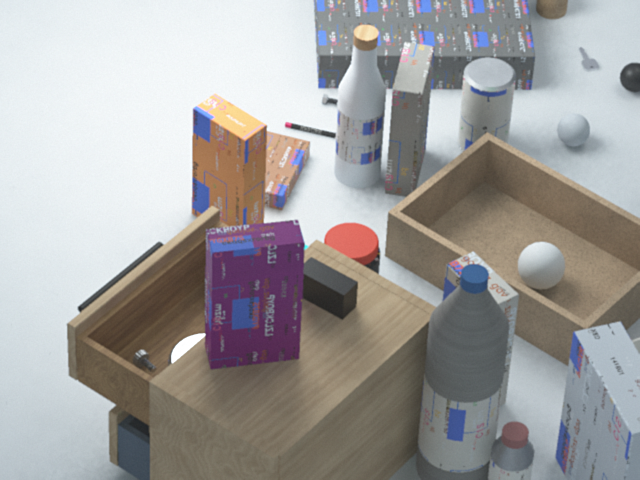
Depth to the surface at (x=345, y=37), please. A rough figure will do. 3.6 m.
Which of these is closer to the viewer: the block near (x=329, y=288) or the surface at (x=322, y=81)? The block near (x=329, y=288).
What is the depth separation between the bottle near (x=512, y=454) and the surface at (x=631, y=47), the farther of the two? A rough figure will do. 0.7 m.
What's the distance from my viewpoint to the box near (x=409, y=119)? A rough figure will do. 3.4 m.
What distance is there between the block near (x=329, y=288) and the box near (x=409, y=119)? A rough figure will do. 0.5 m.
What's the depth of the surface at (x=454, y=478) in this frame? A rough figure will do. 3.1 m.
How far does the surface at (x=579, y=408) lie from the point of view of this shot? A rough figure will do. 3.1 m.
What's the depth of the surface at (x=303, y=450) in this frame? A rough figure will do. 2.9 m.
